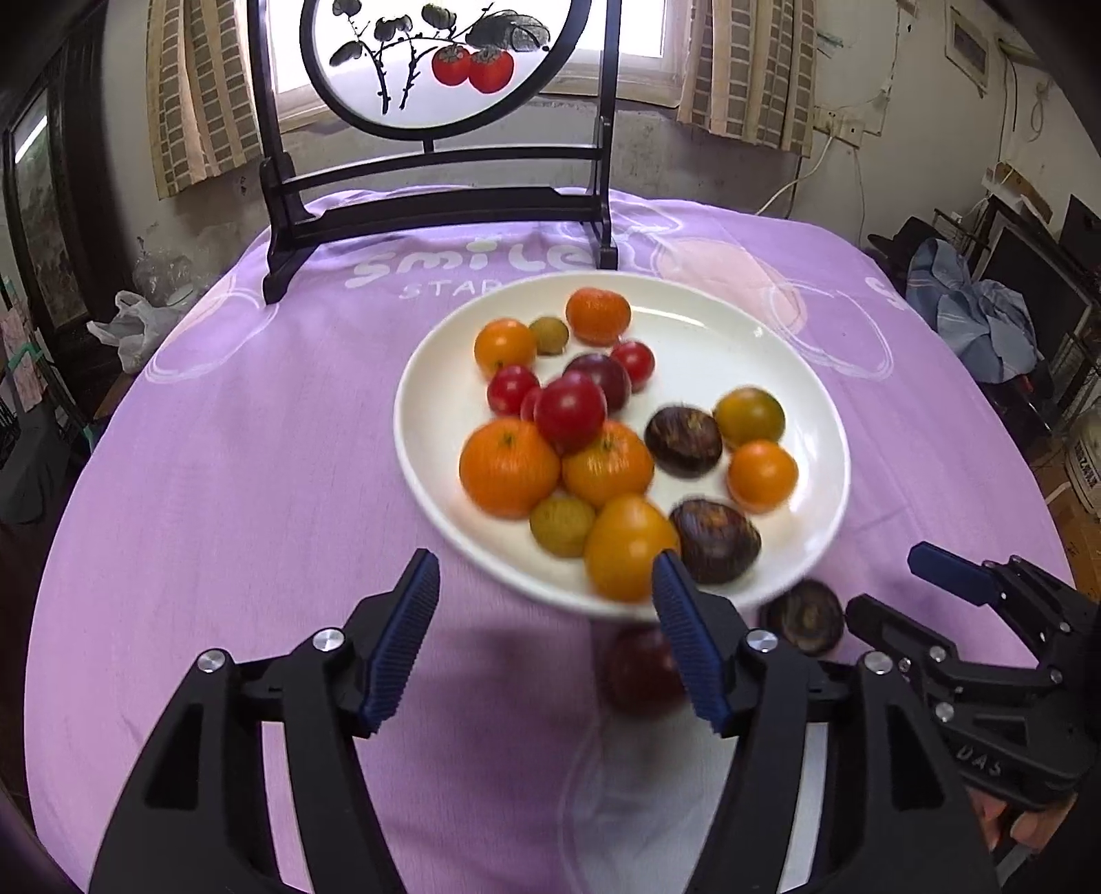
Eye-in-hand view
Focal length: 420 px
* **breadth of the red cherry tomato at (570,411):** 1.2 inches
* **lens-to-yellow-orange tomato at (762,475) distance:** 7.2 inches
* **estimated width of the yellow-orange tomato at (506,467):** 1.6 inches
